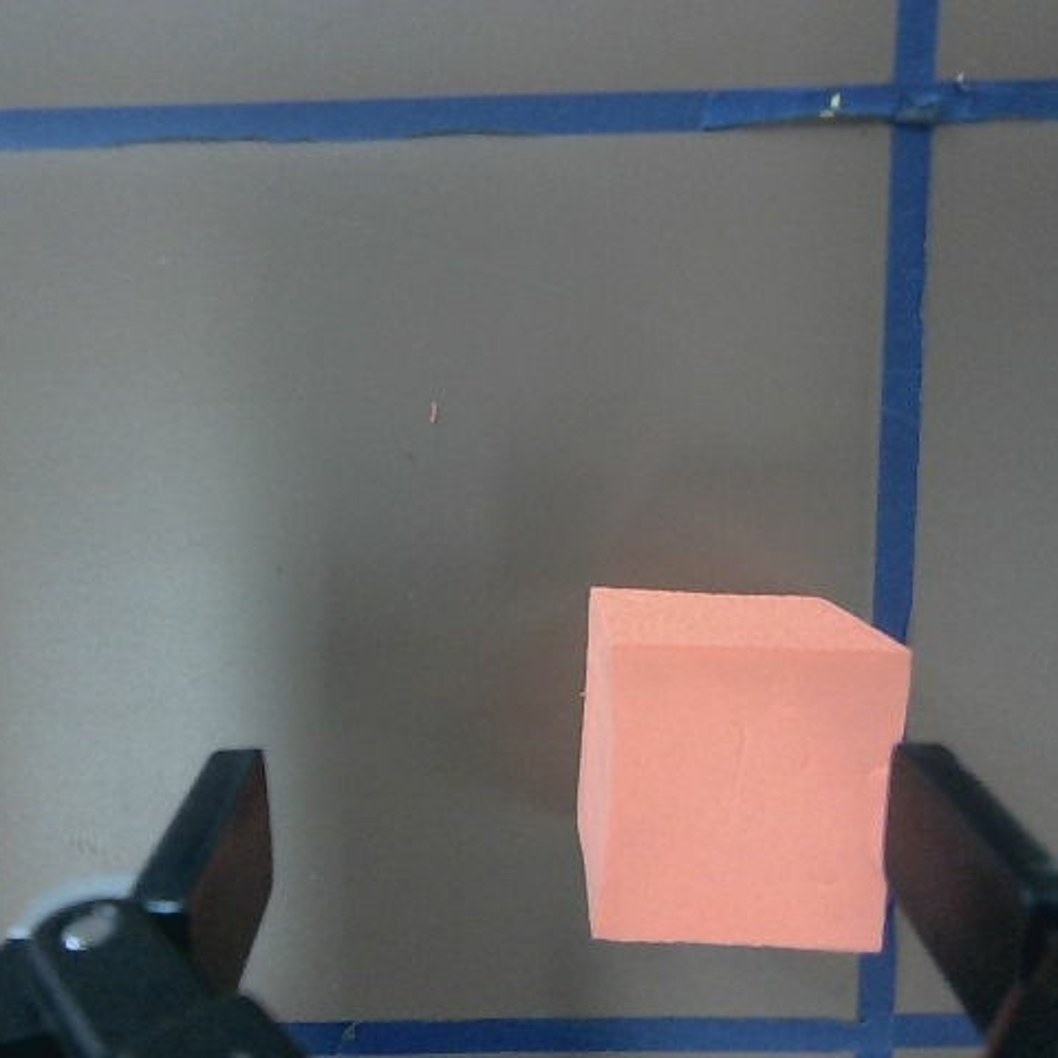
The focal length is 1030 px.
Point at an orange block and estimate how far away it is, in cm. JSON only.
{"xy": [743, 715], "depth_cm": 20.4}
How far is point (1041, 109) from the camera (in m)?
0.246
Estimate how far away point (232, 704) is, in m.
0.267
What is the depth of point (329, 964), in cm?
27.4
